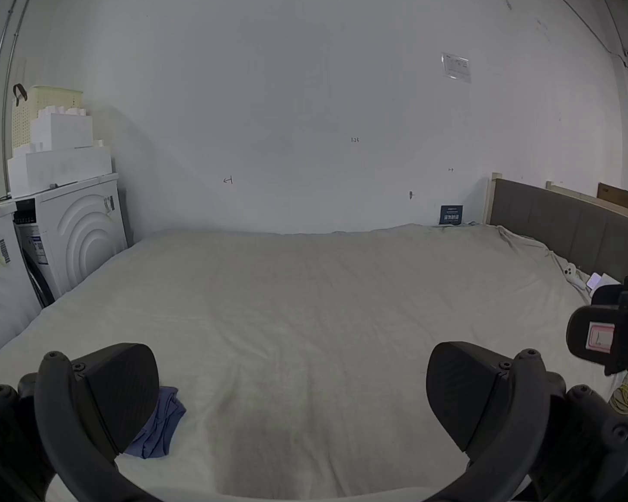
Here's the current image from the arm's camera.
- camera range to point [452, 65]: 101.0 centimetres
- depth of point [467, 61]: 100.3 centimetres
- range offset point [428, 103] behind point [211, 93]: 14.4 centimetres
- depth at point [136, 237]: 117.6 centimetres
